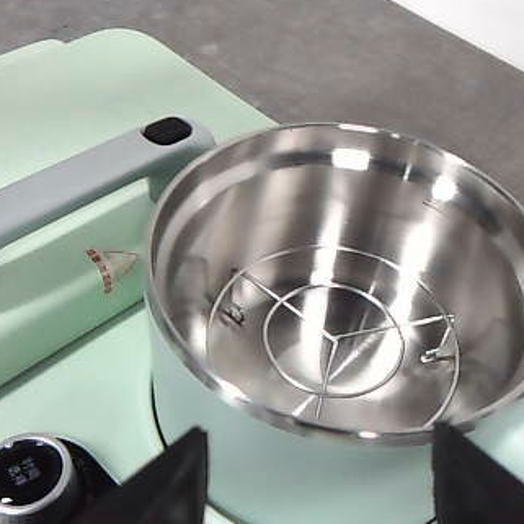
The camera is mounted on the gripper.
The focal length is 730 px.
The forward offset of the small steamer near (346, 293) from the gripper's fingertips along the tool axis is 21 centimeters.
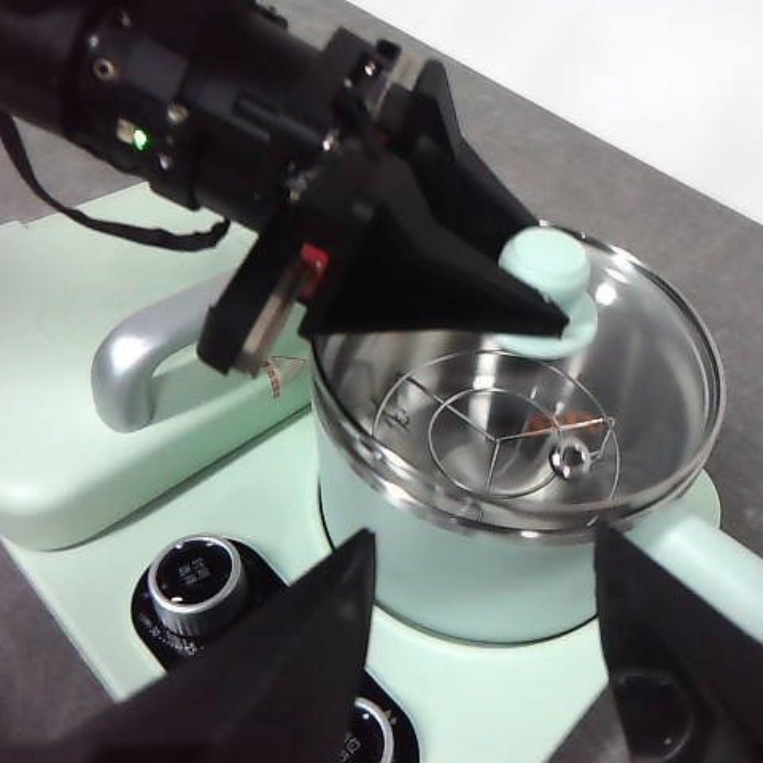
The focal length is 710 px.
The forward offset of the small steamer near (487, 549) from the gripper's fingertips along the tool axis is 9 centimeters.
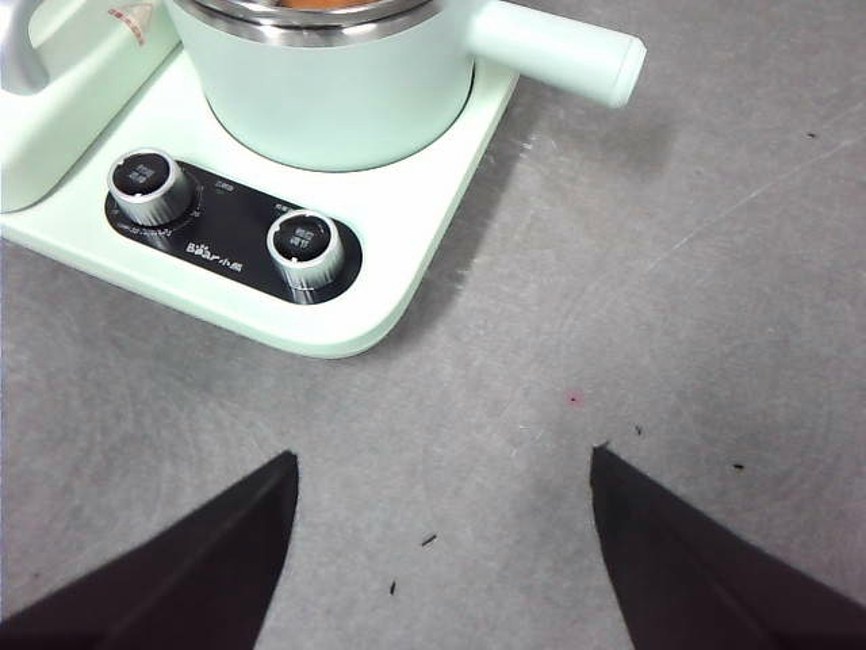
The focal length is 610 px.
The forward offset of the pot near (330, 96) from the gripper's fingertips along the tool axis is 19 centimeters.
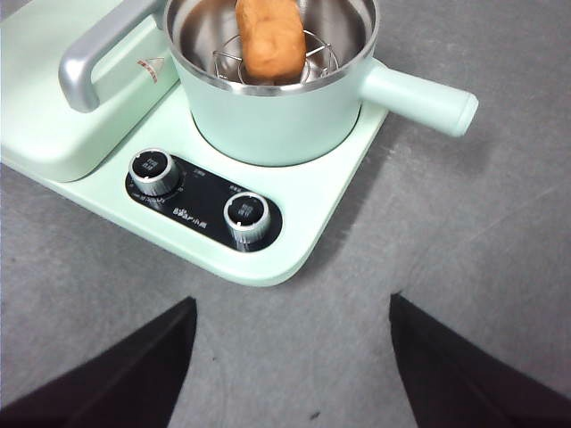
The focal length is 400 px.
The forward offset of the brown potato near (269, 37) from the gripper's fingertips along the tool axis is 22 centimeters.
